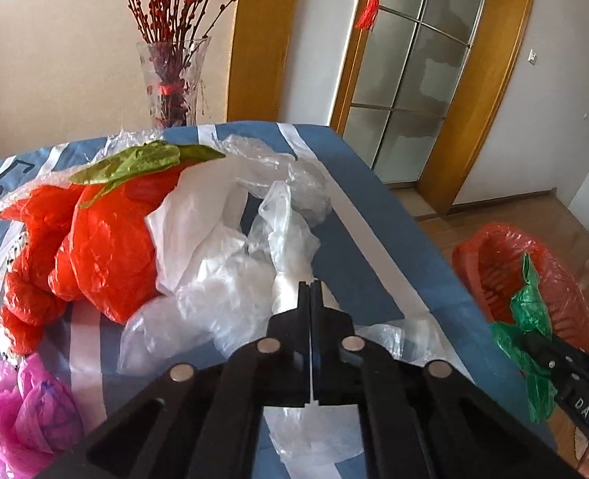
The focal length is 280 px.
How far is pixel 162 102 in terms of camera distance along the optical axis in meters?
0.409

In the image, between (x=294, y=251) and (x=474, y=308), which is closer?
(x=294, y=251)

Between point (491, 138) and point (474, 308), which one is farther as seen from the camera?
point (491, 138)

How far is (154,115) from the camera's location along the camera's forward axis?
1.399 feet

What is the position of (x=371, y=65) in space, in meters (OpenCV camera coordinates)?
(0.352, -0.803, 1.075)

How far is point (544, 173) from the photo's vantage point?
6.417ft

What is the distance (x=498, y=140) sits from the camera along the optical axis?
132.1 cm

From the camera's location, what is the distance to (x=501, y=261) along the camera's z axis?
1.245 feet

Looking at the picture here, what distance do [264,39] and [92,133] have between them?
58.4cm

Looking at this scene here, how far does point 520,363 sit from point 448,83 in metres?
1.671

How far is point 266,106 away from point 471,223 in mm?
1630

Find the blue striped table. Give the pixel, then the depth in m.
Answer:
[355, 207], 0.312 m

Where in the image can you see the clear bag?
(282, 239)

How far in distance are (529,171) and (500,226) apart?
235.2 cm

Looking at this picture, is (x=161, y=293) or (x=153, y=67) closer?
(x=161, y=293)

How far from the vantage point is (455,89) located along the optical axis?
4.251 feet

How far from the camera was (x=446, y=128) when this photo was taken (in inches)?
56.69

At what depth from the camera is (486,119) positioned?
3.772ft

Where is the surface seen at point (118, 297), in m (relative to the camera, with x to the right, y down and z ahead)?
(-0.110, 0.037, 0.147)
